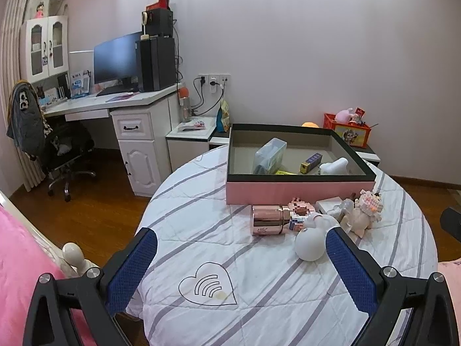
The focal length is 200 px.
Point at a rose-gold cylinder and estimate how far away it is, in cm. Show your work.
Pixel: (267, 218)
Edge pixels: (250, 220), (289, 220)
Span in the image = 289 - 250 = 39 px
Physical span: about 5.4 cm
Depth = focal length * physical span / span in the image = 200 * 5.4 / 39 = 27.7 cm
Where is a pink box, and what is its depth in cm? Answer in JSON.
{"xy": [245, 189], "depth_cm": 32.6}
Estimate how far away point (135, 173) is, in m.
1.290
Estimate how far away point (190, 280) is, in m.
0.216
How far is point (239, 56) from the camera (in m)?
1.305
